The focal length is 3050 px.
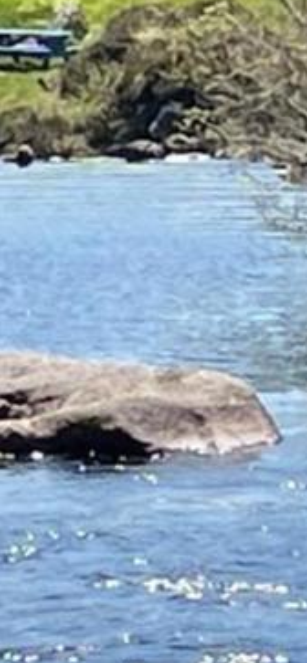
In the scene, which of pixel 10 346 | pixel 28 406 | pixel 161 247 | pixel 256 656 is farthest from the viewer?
pixel 161 247

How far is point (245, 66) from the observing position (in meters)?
54.7

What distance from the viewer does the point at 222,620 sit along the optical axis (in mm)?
27850

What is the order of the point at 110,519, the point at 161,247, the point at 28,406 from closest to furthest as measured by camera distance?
the point at 110,519, the point at 28,406, the point at 161,247

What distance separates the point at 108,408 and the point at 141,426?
22.4 inches

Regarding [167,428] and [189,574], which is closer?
[189,574]

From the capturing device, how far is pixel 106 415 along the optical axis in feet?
123

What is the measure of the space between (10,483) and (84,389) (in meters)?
3.22

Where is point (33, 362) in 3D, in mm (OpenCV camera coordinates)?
(-1564, 406, 39858)

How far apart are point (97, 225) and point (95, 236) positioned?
91.9 inches

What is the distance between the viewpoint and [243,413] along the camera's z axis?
38.5 meters

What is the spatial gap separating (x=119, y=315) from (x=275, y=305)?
3.22m

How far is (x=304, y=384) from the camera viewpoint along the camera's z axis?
147ft

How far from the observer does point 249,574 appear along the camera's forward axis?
3012 centimetres

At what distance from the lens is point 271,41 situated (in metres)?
54.0

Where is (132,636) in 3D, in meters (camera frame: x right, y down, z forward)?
(-0.19, 2.72, 27.19)

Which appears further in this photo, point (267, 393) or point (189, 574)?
point (267, 393)

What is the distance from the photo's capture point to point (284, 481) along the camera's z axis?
3544 centimetres

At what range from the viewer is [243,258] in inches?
2635

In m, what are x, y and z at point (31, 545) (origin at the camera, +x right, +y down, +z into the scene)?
(-1.27, 2.23, 31.87)

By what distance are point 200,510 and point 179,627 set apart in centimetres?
597

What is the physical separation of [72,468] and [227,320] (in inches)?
702

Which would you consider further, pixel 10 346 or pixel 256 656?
pixel 10 346
